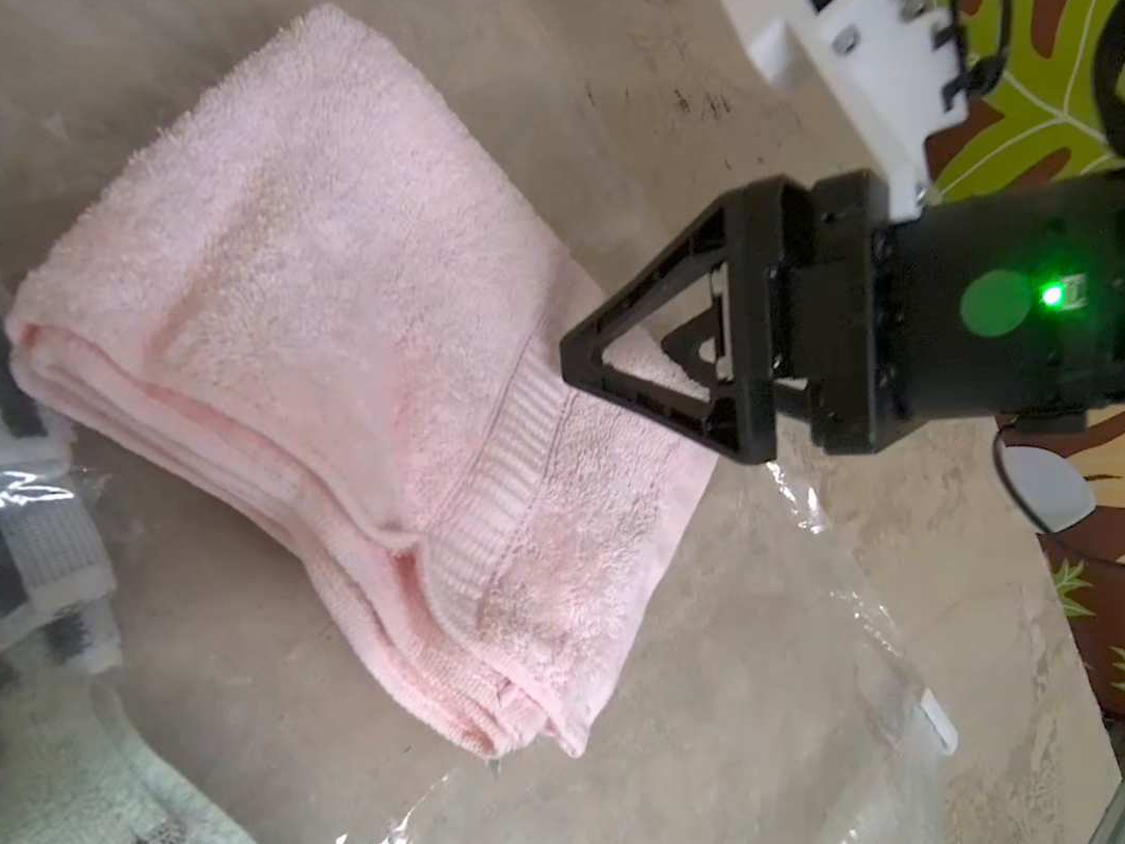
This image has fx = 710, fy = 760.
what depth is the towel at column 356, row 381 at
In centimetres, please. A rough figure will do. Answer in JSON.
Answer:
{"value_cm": 20}
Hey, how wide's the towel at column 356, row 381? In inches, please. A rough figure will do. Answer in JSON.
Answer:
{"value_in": 5}
